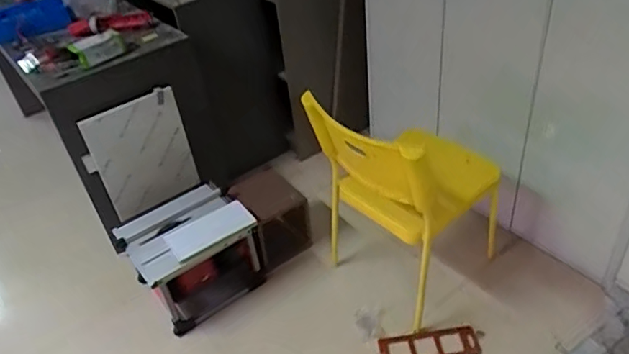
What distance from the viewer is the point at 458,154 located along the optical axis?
1393 mm

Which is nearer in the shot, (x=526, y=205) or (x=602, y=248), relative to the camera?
(x=602, y=248)

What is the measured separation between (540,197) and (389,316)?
0.743 metres

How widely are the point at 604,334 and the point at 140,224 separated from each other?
1.543 meters

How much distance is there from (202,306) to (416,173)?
98.8 cm

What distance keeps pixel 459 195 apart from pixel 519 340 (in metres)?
0.521

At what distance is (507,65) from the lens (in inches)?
71.24

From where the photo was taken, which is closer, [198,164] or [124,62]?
[124,62]

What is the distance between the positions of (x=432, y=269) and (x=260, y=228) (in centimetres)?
64.3

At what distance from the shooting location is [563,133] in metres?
1.795

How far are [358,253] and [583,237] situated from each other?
837 mm

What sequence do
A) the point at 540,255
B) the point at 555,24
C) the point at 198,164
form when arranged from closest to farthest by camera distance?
the point at 555,24
the point at 540,255
the point at 198,164

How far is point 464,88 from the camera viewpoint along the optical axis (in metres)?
2.027

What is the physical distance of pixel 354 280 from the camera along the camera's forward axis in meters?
1.954

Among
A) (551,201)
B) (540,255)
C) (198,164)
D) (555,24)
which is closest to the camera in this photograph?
(555,24)

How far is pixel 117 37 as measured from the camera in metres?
2.017

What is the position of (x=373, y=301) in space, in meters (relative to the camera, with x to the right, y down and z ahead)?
(0.212, 0.451, 1.881)

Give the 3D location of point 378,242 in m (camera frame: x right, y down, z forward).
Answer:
(0.246, 0.251, 2.006)

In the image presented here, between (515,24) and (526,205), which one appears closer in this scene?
(515,24)

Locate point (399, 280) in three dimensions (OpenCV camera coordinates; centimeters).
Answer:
(30.7, 37.5, 188.8)

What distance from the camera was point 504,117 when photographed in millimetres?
1896

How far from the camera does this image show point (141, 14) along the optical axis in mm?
2254

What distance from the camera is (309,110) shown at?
155.1cm
